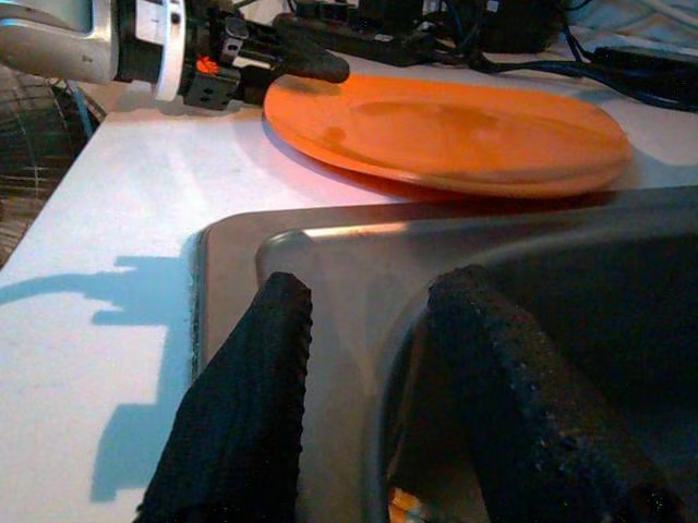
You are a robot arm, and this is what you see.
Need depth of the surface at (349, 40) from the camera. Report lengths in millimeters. 502 mm.
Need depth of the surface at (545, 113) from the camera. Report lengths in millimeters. 306 mm.
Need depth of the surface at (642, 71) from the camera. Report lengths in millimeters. 410 mm.
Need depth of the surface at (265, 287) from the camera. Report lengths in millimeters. 98 mm.
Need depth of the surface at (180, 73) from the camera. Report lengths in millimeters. 252 mm.
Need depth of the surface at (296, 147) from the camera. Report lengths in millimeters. 232 mm.
